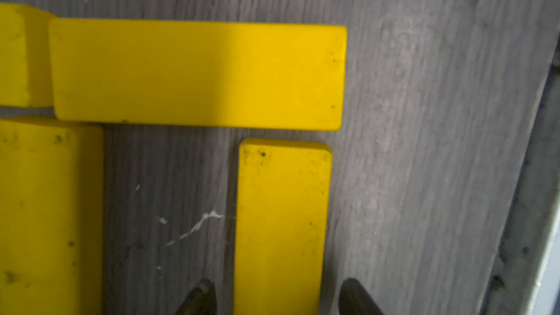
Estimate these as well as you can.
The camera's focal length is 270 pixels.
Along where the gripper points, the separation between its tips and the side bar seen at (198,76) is 2.0 cm.
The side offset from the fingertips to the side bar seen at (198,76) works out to 2.2 cm to the left.
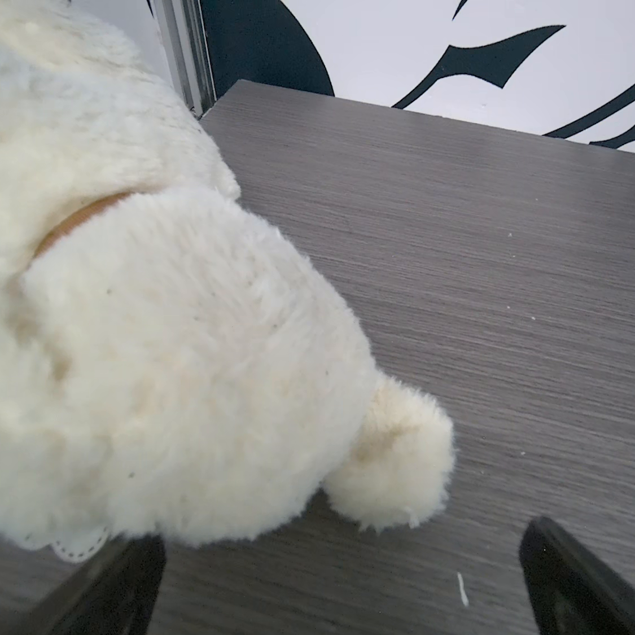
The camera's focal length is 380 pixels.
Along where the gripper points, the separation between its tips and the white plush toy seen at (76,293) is 2.3 cm.
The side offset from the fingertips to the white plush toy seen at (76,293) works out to 6.2 cm to the left.
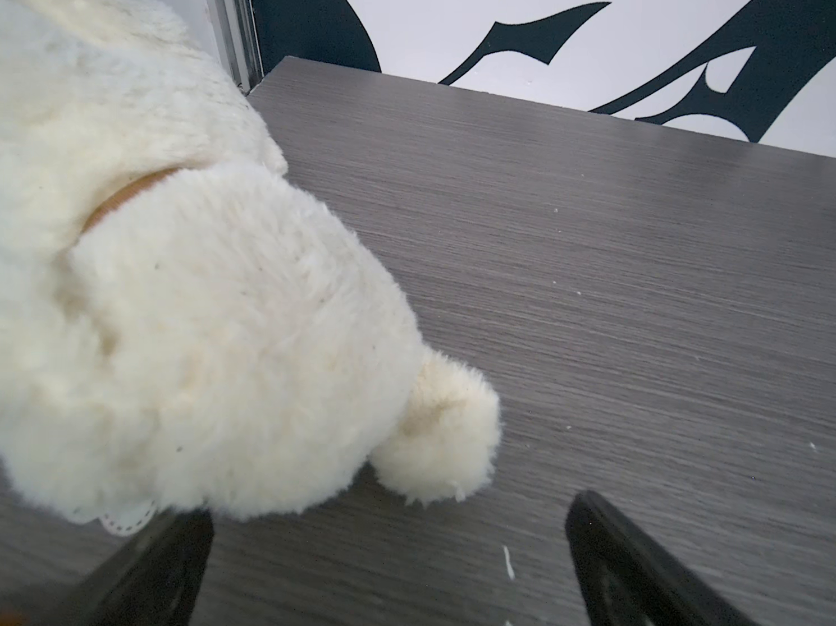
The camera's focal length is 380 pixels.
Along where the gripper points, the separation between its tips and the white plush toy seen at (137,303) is 1.3 cm.
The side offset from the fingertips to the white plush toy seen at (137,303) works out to 5.5 cm to the left.
